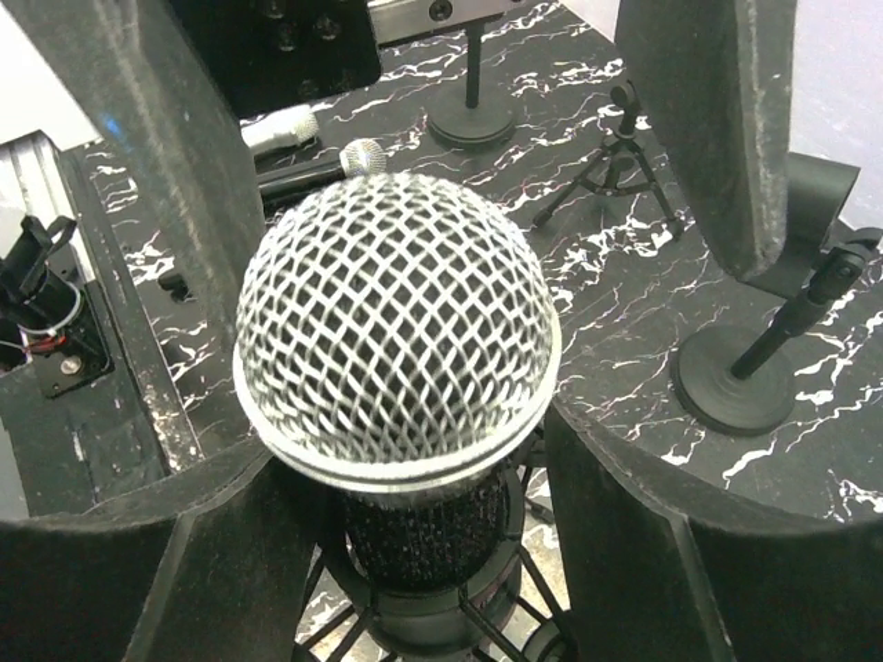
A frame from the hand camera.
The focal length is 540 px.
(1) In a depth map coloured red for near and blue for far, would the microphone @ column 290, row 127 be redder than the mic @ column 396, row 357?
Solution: no
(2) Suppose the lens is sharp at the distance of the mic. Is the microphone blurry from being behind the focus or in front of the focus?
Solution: behind the focus
